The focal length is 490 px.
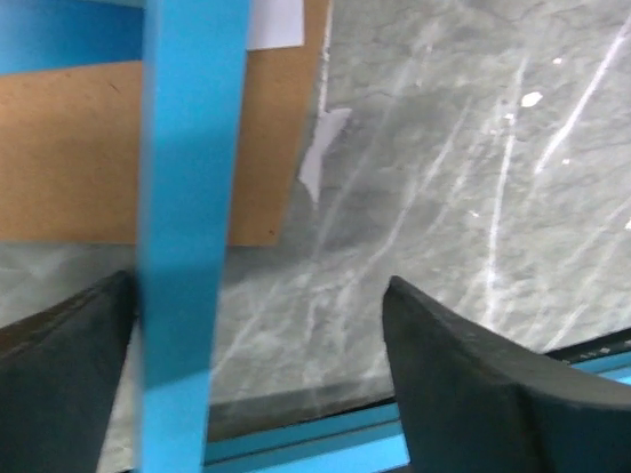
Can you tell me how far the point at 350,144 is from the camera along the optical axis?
0.160m

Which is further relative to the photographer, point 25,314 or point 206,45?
point 25,314

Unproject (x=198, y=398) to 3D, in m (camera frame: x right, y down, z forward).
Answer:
(-0.035, 0.049, 0.147)

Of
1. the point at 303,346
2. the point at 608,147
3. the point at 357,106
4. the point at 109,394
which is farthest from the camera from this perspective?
the point at 608,147

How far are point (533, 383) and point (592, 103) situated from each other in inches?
6.45

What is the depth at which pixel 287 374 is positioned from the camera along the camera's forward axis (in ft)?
0.644

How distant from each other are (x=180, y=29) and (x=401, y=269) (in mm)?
127

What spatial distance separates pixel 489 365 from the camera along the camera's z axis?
0.277 ft

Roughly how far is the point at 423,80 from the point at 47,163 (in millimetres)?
115

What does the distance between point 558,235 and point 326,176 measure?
0.125 m

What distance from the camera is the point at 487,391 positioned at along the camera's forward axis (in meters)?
0.077

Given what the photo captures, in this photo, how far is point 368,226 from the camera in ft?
0.588

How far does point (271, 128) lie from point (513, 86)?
0.093 metres

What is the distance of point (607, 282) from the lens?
26.4 centimetres

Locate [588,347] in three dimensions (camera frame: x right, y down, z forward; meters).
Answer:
(0.150, 0.062, 0.285)

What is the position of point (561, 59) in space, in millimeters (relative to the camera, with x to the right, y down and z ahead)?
(88, -64, 182)

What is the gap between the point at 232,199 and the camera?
14.7cm

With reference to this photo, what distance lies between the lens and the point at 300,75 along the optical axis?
0.139 meters

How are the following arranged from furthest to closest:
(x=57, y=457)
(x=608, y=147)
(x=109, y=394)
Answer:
1. (x=608, y=147)
2. (x=109, y=394)
3. (x=57, y=457)

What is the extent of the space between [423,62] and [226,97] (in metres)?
0.076

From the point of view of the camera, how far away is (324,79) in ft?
0.480

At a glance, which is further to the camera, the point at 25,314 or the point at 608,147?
the point at 608,147
